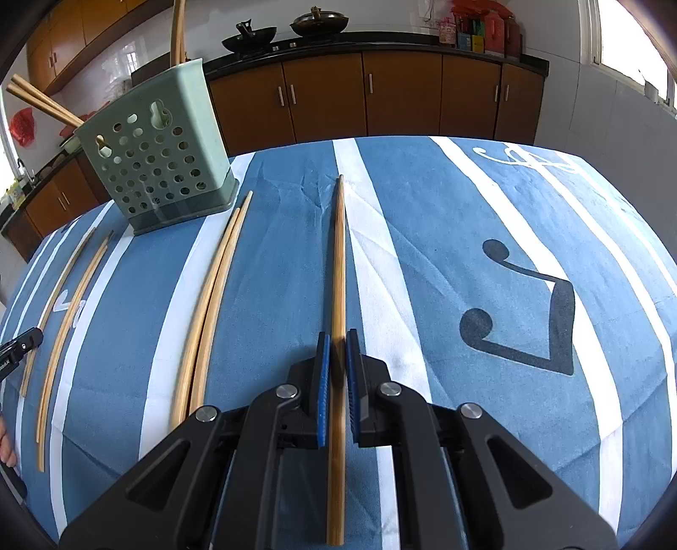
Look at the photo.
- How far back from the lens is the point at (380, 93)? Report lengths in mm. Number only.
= 1088
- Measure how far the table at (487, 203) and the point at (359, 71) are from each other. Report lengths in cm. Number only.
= 122.0
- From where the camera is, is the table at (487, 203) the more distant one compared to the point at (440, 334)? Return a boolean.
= True
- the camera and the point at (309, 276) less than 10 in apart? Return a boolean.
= True
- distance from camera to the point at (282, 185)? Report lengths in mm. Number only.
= 247
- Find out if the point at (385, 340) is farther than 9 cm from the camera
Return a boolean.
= True
